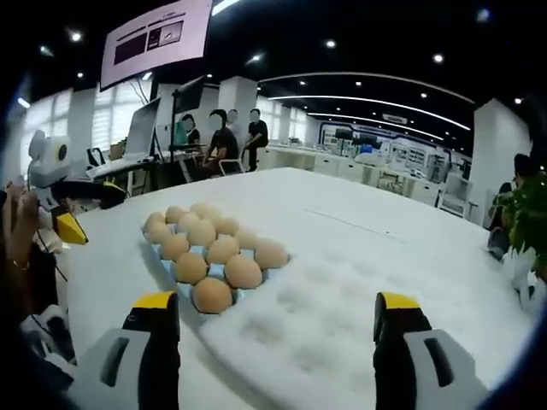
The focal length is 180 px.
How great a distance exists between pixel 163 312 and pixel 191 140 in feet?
8.41

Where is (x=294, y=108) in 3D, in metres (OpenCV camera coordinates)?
(0.588, -3.377, 5.218)

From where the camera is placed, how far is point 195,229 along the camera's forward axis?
0.24 metres

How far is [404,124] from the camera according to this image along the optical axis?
4.22m

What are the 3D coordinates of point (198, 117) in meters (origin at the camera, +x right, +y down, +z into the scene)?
(-2.156, -2.618, 4.178)

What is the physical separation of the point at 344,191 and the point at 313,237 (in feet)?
1.43

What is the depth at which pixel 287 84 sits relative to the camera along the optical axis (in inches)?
166.91

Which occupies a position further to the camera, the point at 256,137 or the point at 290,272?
the point at 256,137

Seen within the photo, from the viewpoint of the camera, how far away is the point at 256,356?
10.7 cm

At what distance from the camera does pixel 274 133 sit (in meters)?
5.59

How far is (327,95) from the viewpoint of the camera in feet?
14.24

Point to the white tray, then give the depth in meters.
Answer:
(342, 316), 0.149 meters

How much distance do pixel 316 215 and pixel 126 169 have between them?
641mm

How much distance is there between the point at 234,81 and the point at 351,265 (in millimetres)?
4690

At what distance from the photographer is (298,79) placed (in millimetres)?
3791

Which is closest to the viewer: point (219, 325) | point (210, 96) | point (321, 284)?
point (219, 325)

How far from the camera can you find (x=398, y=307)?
0.07 m

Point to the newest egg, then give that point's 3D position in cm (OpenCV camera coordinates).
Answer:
[212,295], at (-6.0, 7.8, 14.9)

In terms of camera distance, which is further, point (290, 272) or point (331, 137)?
point (331, 137)
